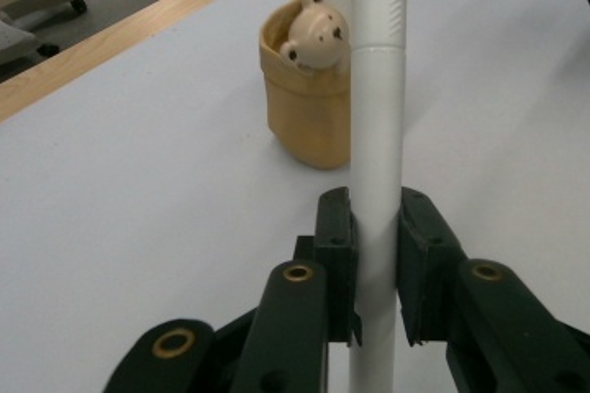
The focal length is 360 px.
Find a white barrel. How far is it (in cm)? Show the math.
Location: (376, 164)
Edges: (349, 196), (400, 196)
Apparent size = 400 - 349 = 51 px
Real size ~ 1.3 cm
Distance = focal length * real size / apparent size = 360 * 1.3 / 51 = 9.2 cm
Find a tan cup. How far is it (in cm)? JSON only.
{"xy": [308, 92], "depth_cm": 18.5}
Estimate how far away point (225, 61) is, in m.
0.310
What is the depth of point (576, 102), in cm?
25.5
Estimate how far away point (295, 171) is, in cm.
23.7
